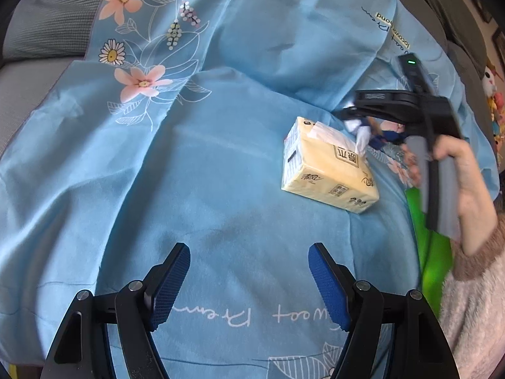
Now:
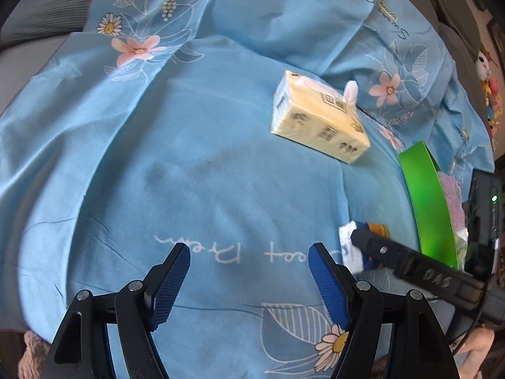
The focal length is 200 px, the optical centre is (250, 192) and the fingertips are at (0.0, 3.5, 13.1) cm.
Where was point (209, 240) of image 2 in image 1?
[222, 307]
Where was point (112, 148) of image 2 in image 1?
[121, 215]
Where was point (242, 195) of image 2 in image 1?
[252, 262]
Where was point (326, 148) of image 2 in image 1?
[336, 202]
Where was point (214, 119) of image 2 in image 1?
[224, 177]
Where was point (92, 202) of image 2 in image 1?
[108, 272]
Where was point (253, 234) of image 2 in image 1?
[263, 299]
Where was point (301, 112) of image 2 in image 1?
[313, 173]
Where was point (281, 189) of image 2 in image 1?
[290, 253]
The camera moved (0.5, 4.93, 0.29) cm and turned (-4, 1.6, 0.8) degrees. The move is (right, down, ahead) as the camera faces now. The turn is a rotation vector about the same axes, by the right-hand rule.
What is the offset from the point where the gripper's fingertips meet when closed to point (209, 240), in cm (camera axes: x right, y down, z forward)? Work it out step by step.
Match in image 1: (222, 307)
Lens distortion: too large to triangulate
Depth by eye ≈ 14.7 cm
Right of the camera = (x - centre x) * depth / focal length = (209 - 250) * 14.7 / 200 = -3.0 cm
Down from the camera = (y - centre y) * depth / focal length = (240 - 192) * 14.7 / 200 = 3.5 cm
From the fingertips = (right, down, depth) - fingertips = (-3.0, 3.5, 14.7) - (0.0, 3.5, 13.1) = (-3.0, 0.0, 1.6) cm
Between the fingers? no
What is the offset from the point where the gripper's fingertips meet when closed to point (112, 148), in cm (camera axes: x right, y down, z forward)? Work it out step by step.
Match in image 1: (121, 215)
Lens distortion: too large to triangulate
Depth by eye ≈ 14.0 cm
Right of the camera ≈ -11.9 cm
Down from the camera ≈ -3.8 cm
From the fingertips = (right, down, depth) - fingertips = (-11.9, -3.8, 14.0) - (0.0, 3.5, 13.1) = (-11.9, -7.3, 0.9) cm
Between the fingers? no
